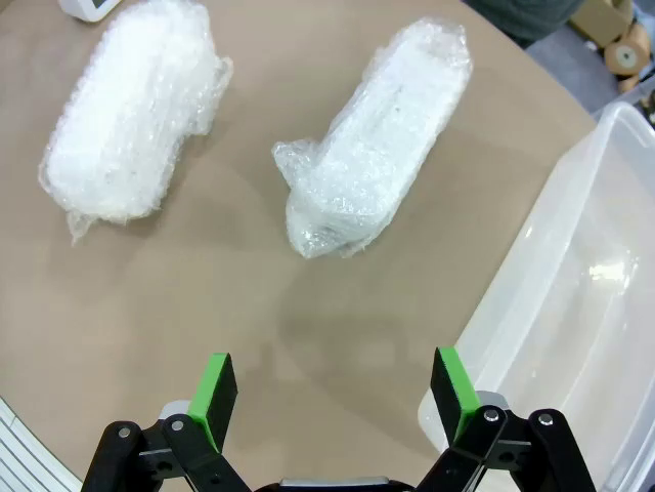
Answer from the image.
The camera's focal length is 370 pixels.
Operator: The point at (97, 62): less than 40 centimetres from camera?
Robot: Yes.
Operator: How do the point at (147, 344) and the point at (346, 34) compare, which is closer to the camera?
Robot: point at (147, 344)
Operator: camera to the point at (637, 292) distance pls
(Unit: centimetres) Just the number.
Robot: 30.4
Operator: Is it more than 40 centimetres from the camera to the point at (219, 166)?
Robot: No.
Operator: please estimate depth for the point at (387, 267)
(Unit: centimetres) Just the number.
Robot: 27.6
Operator: Estimate the camera's range to the point at (437, 162). (Unit: centimetres) Just the number.
Robot: 29.6
Operator: In the actual world, the point at (219, 166) is how far from the point at (147, 344) in centimetres? Just the number.
Robot: 14.1
